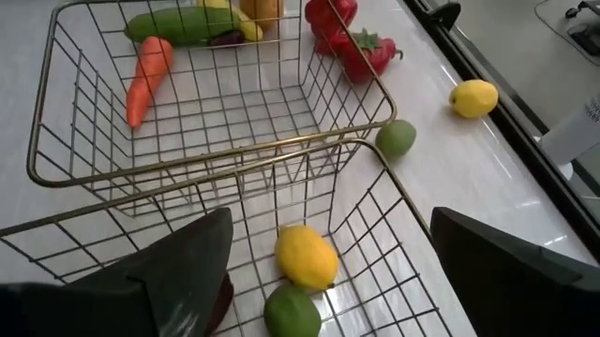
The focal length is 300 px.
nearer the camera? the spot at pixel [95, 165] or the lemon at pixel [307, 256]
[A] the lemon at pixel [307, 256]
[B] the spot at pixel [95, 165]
A
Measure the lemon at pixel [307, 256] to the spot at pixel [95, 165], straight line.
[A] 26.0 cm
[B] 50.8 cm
A
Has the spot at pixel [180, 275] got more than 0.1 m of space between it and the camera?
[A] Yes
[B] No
B
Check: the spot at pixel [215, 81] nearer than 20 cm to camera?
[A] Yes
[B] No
B
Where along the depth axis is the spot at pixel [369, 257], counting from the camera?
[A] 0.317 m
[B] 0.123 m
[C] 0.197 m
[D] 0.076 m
A
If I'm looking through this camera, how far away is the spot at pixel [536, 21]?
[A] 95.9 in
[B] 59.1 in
A
